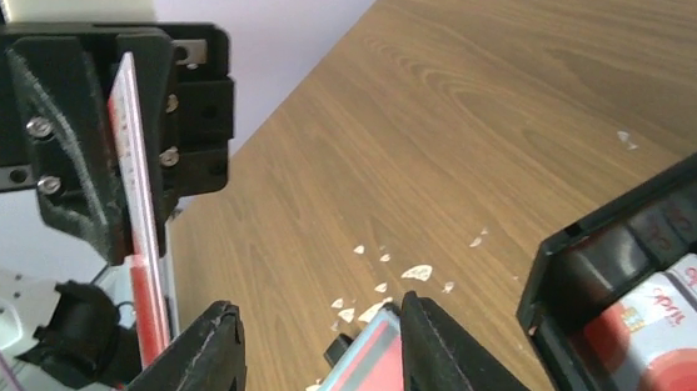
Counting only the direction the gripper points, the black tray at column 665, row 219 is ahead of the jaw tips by 124mm.
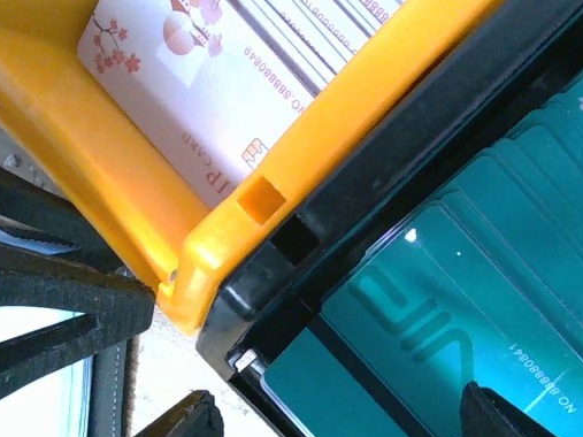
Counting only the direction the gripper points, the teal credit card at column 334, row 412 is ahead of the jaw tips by 25mm.
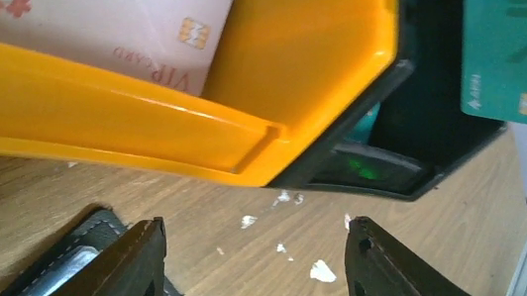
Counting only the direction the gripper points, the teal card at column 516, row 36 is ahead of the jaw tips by 72mm.
